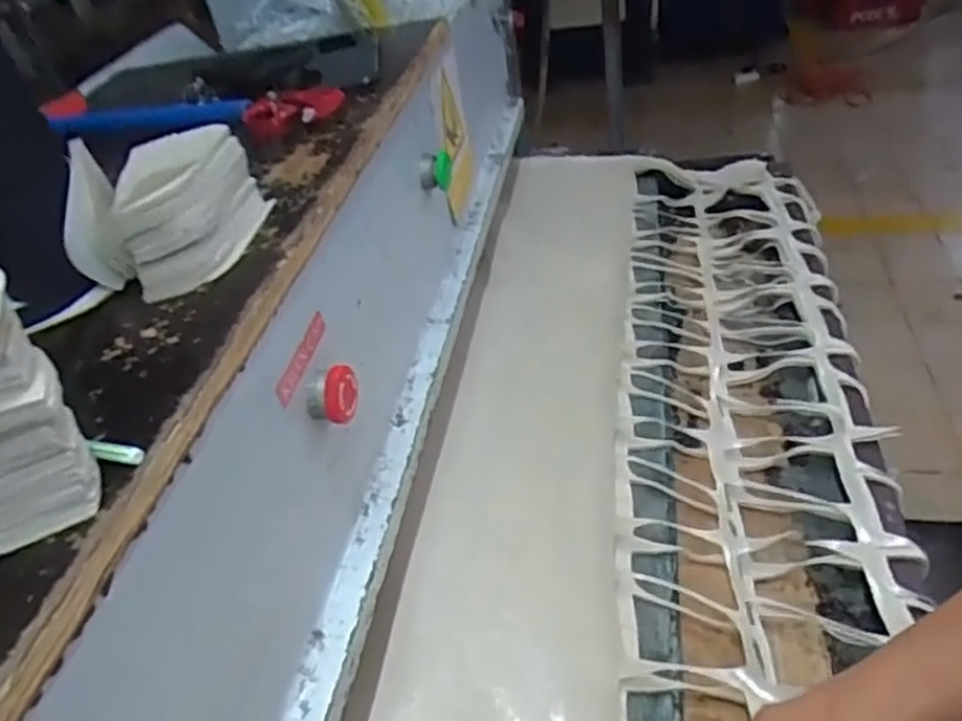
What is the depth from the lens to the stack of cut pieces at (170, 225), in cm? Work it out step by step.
Edges: (65, 210), (271, 210)
Real size across the view ≈ 12.9 cm
Size in pixels = 271 - 65 = 206 px
Focal length ≈ 750 px
Distance = focal length · real size / size in pixels = 750 · 12.9 / 206 = 47.0 cm
